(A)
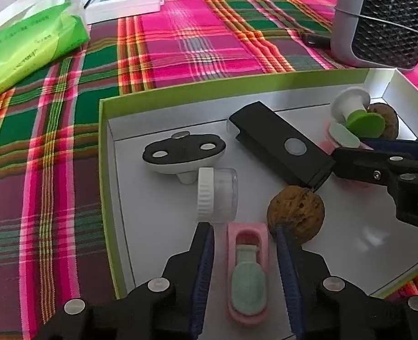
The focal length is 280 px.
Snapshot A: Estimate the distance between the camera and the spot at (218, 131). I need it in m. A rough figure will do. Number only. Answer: 0.19
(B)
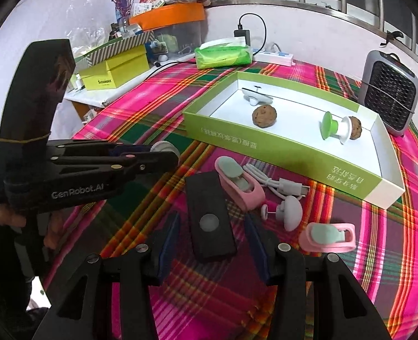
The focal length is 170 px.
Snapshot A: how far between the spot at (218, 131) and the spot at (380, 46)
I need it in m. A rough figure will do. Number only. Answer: 0.19
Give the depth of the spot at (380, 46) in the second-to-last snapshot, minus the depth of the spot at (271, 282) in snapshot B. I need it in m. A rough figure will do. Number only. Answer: 0.16
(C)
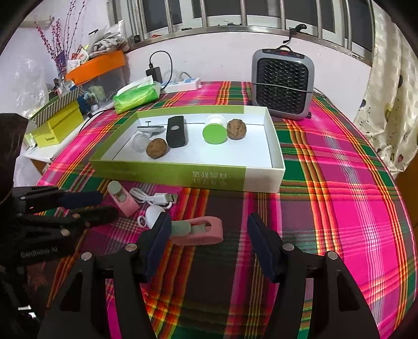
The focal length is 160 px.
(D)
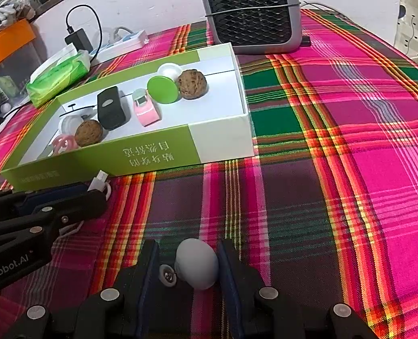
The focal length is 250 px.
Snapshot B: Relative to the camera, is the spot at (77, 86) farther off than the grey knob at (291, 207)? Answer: Yes
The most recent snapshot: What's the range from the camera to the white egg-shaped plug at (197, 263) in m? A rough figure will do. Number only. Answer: 0.10
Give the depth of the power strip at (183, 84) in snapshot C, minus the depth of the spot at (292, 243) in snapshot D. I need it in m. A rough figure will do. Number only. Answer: 0.31
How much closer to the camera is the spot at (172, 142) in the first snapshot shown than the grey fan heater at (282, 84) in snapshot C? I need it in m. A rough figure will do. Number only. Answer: 0.06
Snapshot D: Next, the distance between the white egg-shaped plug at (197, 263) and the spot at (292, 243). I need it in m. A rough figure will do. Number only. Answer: 0.05
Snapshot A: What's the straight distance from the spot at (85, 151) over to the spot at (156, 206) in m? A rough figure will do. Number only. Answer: 0.07
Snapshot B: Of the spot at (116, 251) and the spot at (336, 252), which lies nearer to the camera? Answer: spot at (336, 252)
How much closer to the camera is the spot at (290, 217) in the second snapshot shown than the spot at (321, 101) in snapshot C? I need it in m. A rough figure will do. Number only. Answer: 0.27
